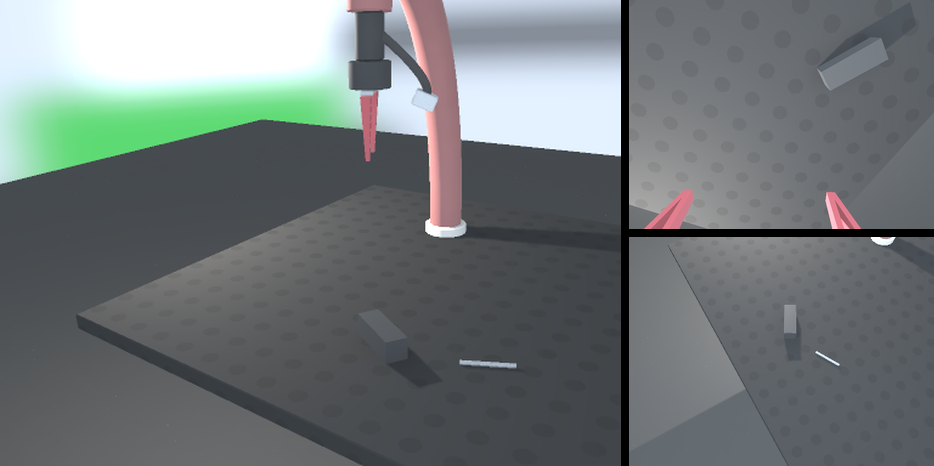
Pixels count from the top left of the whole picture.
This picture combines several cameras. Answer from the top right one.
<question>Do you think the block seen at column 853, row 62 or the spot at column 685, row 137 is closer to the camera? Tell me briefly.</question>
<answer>Going with the block seen at column 853, row 62.</answer>
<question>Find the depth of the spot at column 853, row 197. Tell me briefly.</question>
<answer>About 47.2 cm from the camera.</answer>
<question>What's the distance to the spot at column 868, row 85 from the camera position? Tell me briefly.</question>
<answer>36.0 cm.</answer>
